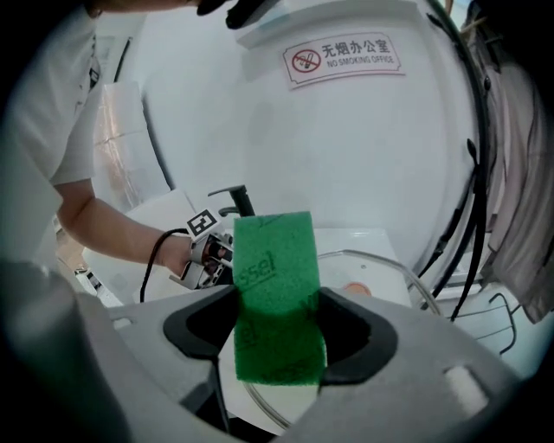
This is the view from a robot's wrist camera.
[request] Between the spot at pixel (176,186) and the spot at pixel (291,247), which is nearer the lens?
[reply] The closer one is the spot at pixel (291,247).
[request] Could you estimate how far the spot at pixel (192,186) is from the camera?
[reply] Around 20.5in.
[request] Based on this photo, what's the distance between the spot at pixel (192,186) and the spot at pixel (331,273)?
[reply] Estimated: 24.6in.
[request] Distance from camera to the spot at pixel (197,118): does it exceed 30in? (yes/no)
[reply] No
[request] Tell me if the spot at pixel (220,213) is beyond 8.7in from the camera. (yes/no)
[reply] Yes
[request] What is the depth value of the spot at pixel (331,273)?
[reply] Somewhere near 9.5in.
